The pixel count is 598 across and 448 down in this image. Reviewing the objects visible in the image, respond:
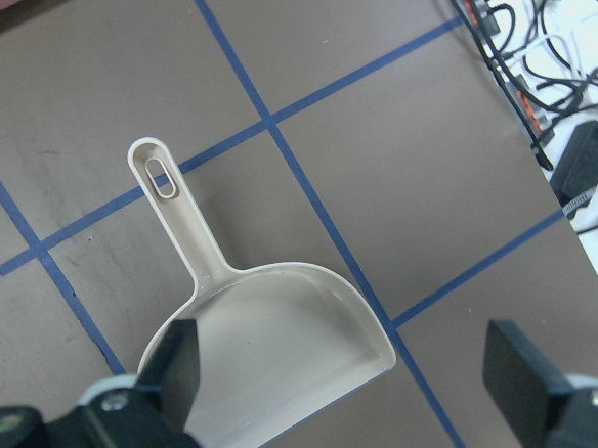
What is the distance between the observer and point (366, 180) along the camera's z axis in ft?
1.57

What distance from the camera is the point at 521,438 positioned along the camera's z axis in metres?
0.12

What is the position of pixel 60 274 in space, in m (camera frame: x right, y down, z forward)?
(-0.210, 0.045, 0.420)

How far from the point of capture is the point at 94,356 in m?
0.42

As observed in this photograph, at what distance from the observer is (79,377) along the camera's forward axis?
0.42m

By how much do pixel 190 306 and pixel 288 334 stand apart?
9.8 centimetres

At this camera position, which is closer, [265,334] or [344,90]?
[265,334]

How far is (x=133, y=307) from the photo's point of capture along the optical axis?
43.0cm

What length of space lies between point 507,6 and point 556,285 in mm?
350

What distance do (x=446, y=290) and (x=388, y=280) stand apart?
0.210 feet

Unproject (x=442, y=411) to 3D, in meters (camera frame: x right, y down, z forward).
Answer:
(0.144, 0.189, 0.475)

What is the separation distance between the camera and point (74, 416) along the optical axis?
0.11 meters

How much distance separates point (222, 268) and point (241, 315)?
0.06 m

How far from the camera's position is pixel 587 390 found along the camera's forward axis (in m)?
0.10

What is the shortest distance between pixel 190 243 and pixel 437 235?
0.25 meters

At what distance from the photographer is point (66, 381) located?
1.361ft

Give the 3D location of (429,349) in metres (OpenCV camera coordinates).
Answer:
(0.133, 0.128, 0.481)

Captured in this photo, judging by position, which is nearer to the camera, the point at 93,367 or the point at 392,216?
the point at 93,367

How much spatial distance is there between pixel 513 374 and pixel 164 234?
0.36 metres

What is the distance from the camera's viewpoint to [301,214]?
0.47m

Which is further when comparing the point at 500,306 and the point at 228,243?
the point at 500,306

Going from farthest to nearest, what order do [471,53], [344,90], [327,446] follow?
[471,53], [344,90], [327,446]

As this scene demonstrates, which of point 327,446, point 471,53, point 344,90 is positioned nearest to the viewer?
point 327,446
